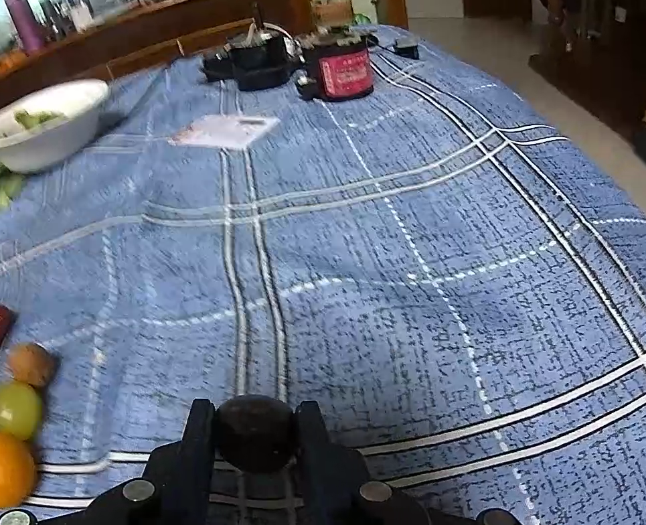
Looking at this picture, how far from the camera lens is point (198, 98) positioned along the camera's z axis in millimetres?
390

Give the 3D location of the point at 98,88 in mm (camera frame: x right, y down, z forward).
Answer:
(-226, -193, 360)

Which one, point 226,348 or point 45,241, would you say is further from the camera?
point 45,241

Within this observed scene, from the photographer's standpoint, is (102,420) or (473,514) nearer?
(473,514)

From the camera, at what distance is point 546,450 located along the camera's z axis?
110 millimetres

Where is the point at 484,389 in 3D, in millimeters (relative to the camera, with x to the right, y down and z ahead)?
(58, 42, 132)

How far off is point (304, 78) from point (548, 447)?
0.32 m

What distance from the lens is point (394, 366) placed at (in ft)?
0.47

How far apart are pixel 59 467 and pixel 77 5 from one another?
1.24 meters

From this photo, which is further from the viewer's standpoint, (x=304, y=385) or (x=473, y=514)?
(x=304, y=385)

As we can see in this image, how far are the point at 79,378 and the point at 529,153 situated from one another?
260 millimetres

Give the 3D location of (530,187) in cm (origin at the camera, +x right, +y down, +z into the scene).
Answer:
(11.1, -4.1, 19.6)

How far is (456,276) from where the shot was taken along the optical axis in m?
0.17

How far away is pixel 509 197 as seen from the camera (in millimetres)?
199

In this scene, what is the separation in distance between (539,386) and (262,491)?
10.3cm

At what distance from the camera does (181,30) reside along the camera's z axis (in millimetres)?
883

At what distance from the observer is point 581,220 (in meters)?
0.17

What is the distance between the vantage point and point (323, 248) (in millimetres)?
198

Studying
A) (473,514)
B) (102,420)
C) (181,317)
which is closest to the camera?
(473,514)

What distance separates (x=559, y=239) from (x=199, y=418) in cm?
17.1

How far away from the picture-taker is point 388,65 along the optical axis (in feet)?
1.20

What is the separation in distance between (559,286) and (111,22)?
110.3 cm

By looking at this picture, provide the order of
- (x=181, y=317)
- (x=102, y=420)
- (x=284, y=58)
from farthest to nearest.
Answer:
1. (x=284, y=58)
2. (x=181, y=317)
3. (x=102, y=420)
